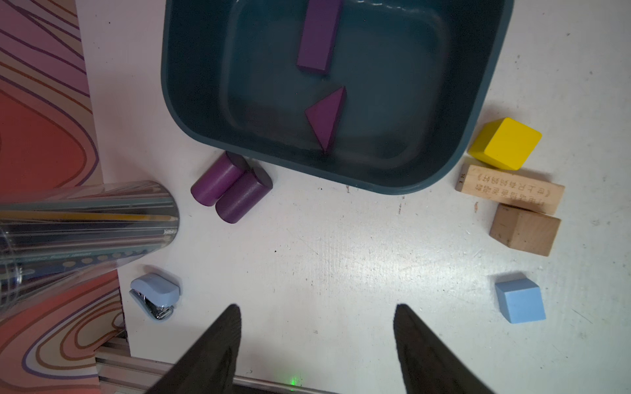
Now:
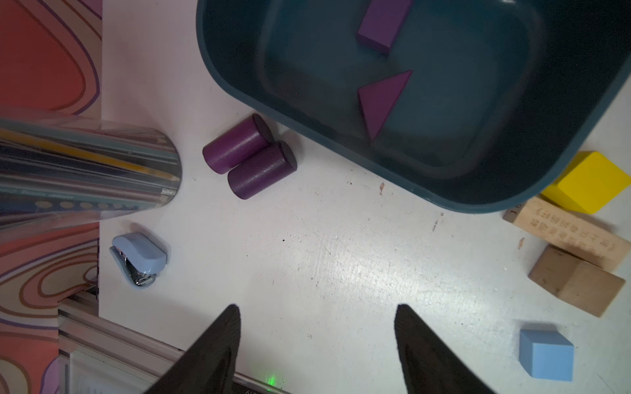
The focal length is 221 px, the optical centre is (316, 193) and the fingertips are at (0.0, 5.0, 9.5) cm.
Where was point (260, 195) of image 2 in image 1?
[247, 216]
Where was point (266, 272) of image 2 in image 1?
[266, 282]
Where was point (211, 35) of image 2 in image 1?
[176, 95]
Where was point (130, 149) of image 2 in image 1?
[131, 203]
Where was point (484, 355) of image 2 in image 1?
[470, 314]
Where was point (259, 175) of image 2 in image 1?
[241, 200]
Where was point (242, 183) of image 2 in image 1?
[228, 210]
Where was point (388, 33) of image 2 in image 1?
[322, 58]
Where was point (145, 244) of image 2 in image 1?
[159, 281]
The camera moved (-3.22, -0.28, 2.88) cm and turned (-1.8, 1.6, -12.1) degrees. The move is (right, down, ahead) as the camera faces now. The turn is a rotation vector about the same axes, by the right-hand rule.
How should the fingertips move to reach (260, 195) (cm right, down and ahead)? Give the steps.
Match in image 1: (247, 216)
Lens distortion: small
With the camera's turn undone = (247, 216) rotated by (1.8, -1.6, 12.1) degrees = (238, 194)
Parallax in x = 238 - 260 = -22 px
Pixels from centre = 238 - 316 = -78 px
Depth = (focal length * move right - pixels from centre * move ahead) / parallax = (221 * (-3.22) - (-78) * 2.88) / (-22) = (-711.62 - (-224.64)) / (-22) = -486.98 / (-22) = 22.1 cm
Right of the camera = (x - centre x) * depth / focal length = (260 - 316) * 22.1 / 221 = -5.6 cm
Down from the camera = (y - centre y) * depth / focal length = (195 - 193) * 22.1 / 221 = 0.2 cm
Offset = (right, down, depth) - fingertips = (-5.6, 0.2, 22.1) - (0.0, 5.0, 9.5) = (-5.6, -4.8, 12.6) cm
Between the fingers? no
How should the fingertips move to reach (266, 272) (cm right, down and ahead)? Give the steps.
Match in image 1: (266, 282)
Lens distortion: small, but non-square pixels can throw off triangulation
Estimated depth ~ 23.7 cm
Right of the camera ~ -5.4 cm
Down from the camera ~ 7.9 cm
Offset = (right, down, depth) - fingertips = (-5.4, 7.9, 23.7) - (0.0, 5.0, 9.5) = (-5.4, 2.9, 14.2) cm
Between the fingers? no
